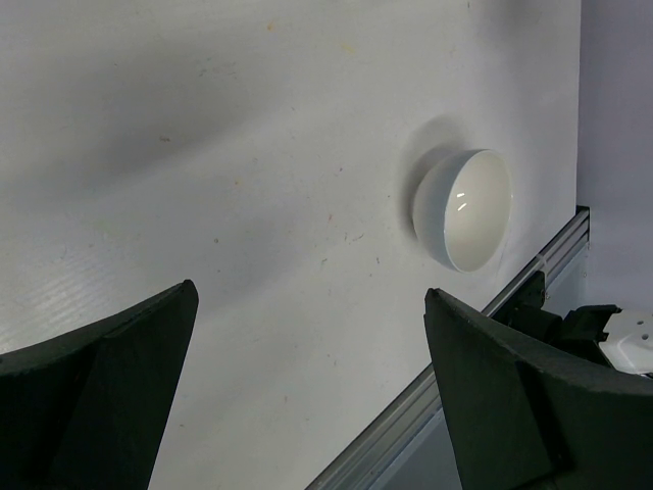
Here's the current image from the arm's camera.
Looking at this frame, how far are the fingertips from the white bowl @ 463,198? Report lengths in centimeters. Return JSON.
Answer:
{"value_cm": 31.9}
